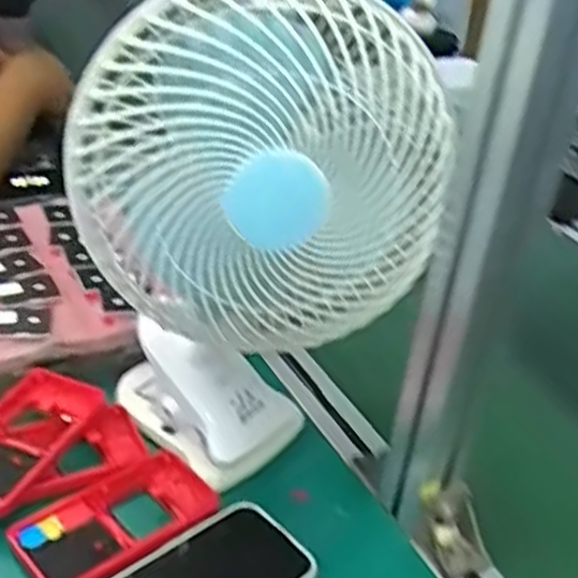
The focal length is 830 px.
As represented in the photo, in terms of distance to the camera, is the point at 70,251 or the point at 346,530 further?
the point at 70,251

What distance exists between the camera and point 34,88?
0.98m

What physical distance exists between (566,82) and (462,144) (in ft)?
0.20

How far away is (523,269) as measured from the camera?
1.553 ft

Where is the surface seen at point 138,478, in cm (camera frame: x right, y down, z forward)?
(-10.2, 12.9, 56.1)

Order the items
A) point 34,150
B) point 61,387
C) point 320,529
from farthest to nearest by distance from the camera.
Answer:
point 34,150 > point 61,387 > point 320,529

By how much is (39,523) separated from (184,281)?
0.19m

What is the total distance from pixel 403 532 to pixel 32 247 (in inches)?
16.10

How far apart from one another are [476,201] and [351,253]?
77 millimetres

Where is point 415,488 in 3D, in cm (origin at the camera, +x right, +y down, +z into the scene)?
(8.3, 13.1, 53.9)

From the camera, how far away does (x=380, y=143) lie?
443mm

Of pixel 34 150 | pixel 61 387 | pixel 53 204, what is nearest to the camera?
pixel 61 387

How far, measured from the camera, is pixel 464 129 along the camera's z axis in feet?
1.44

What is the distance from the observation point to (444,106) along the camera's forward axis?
456 mm

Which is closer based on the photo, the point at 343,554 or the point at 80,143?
the point at 80,143

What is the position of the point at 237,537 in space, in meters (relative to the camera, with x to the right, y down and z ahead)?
(-0.038, 0.185, 0.613)

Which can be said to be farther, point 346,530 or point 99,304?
point 99,304

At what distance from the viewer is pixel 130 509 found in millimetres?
556

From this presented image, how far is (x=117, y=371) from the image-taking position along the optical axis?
26.07 inches

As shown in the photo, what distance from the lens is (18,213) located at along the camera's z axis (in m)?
0.78

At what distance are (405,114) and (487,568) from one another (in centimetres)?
29.8

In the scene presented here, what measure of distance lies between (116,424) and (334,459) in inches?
6.35

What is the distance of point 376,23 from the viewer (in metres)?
0.45
